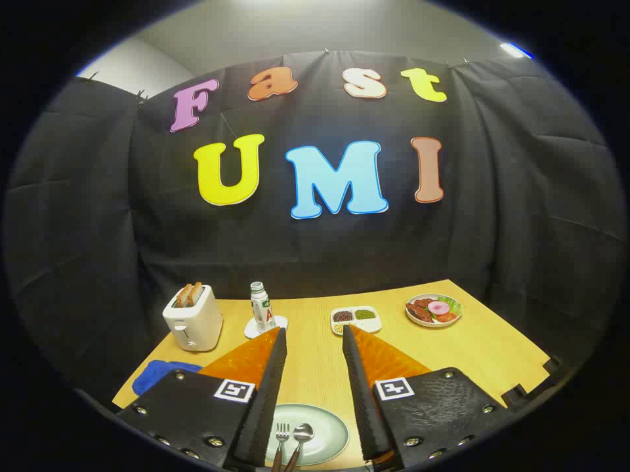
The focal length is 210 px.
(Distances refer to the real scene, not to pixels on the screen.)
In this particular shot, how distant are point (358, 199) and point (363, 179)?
9.3 centimetres

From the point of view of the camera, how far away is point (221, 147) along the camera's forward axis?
756mm

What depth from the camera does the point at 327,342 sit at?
556 mm

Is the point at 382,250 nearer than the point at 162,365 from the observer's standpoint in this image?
No

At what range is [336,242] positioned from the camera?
2.732 ft

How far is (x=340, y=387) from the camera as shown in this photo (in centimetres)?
37.0

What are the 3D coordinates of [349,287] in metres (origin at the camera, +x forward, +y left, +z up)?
(0.865, -0.144, -0.246)

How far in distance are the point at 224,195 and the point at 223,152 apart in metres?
0.212

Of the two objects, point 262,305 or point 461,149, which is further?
point 461,149

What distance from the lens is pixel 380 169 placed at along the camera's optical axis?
80.5 cm

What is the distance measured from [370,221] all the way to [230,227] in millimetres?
554

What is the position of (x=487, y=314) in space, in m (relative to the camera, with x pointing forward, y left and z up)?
(0.564, -0.658, -0.335)

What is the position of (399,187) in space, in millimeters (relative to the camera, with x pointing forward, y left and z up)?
(821, -349, 235)

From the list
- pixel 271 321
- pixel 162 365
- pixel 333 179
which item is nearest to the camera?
pixel 162 365

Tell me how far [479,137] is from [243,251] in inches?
52.66

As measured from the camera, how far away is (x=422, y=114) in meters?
0.778

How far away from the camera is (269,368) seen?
0.083 m

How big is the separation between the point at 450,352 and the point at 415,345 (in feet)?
0.377

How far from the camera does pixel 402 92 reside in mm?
756

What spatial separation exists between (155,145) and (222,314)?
0.945m

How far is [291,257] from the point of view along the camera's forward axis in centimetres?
82.8

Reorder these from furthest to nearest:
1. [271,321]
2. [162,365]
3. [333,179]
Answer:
1. [333,179]
2. [271,321]
3. [162,365]

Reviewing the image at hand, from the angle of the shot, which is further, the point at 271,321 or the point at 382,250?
the point at 382,250
